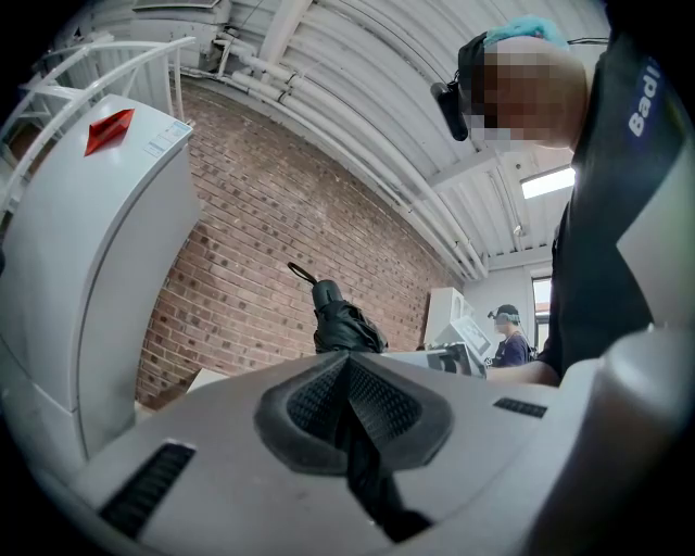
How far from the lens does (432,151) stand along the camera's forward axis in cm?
122.1

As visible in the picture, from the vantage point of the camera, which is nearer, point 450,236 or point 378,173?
point 378,173

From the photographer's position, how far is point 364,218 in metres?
1.389

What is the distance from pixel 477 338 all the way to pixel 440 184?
167.0 cm

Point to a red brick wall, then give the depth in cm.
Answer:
(250, 249), 85.5 cm

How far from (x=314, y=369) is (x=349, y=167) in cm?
165.4

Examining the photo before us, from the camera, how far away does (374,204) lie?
1496 mm

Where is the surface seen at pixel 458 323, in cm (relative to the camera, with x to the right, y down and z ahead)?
(15.0, 6.4, 19.3)

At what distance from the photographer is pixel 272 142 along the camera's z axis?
3.219 ft

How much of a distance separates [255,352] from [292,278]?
0.479 m

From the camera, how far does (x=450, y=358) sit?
6.34 inches

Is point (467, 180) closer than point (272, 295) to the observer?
No

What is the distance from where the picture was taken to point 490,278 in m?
2.161

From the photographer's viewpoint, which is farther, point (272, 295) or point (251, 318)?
point (272, 295)

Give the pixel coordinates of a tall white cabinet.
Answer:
(97, 238)

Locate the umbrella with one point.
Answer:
[342,324]

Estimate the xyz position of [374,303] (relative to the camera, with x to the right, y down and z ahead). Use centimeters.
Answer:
(21.8, 22.9, 132.4)

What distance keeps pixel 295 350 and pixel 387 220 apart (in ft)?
4.534

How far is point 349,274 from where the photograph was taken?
1.222 meters

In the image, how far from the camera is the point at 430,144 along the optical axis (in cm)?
117.0
